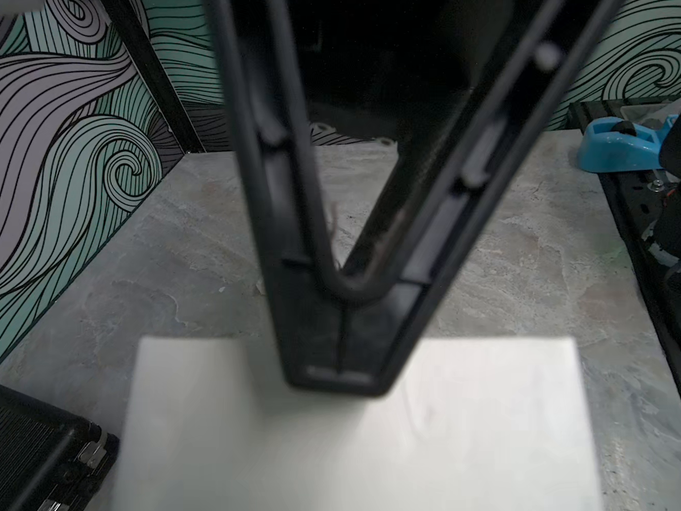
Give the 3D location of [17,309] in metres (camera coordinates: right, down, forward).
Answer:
(-0.445, 0.071, 0.497)

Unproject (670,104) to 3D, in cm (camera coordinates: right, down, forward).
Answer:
(48.1, -20.5, 48.5)

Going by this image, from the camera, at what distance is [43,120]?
1.727 feet

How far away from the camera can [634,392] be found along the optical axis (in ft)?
0.856

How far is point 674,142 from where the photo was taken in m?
0.271

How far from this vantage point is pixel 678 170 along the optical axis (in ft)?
0.898

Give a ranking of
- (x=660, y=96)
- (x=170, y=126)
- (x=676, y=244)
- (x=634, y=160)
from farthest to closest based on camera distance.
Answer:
(x=170, y=126) → (x=660, y=96) → (x=634, y=160) → (x=676, y=244)

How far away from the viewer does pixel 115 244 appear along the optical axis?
0.566m

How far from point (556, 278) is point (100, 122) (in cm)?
71.4

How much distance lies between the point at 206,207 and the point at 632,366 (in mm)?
578

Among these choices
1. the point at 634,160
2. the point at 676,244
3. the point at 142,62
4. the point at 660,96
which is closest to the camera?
the point at 676,244

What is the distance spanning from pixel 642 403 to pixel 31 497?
468mm

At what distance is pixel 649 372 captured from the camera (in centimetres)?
26.8

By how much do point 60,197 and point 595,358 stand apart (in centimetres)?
71.8

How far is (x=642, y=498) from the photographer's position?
0.218 meters

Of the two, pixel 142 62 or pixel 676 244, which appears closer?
pixel 676 244

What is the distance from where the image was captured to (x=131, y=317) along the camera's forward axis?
447 mm

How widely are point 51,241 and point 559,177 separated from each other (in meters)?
0.730

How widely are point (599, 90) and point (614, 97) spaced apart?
0.027m

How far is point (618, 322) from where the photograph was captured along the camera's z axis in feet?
0.988

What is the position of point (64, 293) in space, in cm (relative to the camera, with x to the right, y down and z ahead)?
(-39.0, 5.1, 50.9)

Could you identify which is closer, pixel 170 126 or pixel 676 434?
pixel 676 434

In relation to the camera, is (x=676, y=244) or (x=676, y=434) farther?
(x=676, y=244)
